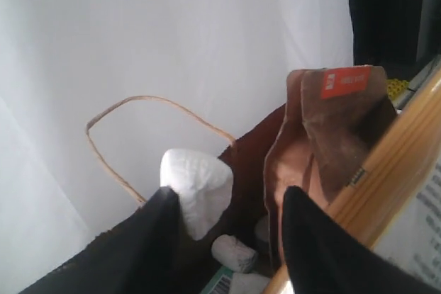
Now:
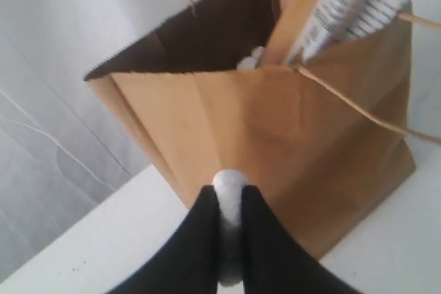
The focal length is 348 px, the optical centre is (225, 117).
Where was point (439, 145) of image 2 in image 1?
out of view
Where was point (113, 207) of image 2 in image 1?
out of view
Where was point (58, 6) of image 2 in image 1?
out of view
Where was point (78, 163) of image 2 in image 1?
out of view
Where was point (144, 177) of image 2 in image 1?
out of view
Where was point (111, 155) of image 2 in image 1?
out of view
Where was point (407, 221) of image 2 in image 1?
out of view
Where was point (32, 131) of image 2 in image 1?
out of view
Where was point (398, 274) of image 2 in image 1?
out of view
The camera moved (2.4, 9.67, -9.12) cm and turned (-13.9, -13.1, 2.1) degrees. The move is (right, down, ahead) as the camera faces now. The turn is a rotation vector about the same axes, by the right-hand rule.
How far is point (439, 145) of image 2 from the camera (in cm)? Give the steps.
Same point in image 1: out of view, so can't triangulate
Estimated depth ≈ 43.5 cm
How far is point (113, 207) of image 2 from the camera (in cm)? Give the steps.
Same point in image 1: out of view, so can't triangulate
Estimated depth ≈ 56.0 cm
